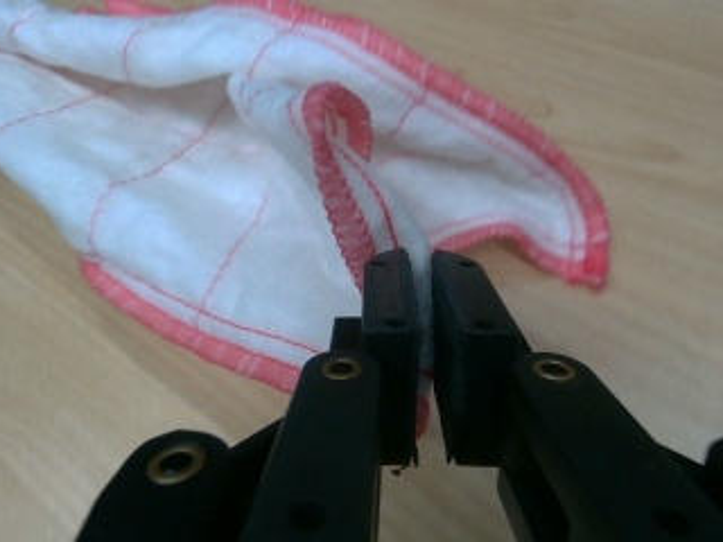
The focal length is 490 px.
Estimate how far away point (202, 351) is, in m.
0.150
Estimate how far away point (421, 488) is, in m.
0.133
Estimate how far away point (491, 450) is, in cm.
7.8
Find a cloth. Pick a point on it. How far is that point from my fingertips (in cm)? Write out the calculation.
Where the fingertips would meet: pixel (408, 308), depth ~ 11.2 cm
Cloth: pixel (238, 143), depth ~ 18.0 cm
Forward = object depth - fingertip depth = 18.0 - 11.2 = 6.8 cm
Right of the fingertips ~ -5.7 cm
Down from the fingertips ~ -5.6 cm
Total distance = sqrt(forward**2 + right**2 + down**2) = sqrt(6.8**2 + (-5.7)**2 + (-5.6)**2) = 10.5 cm
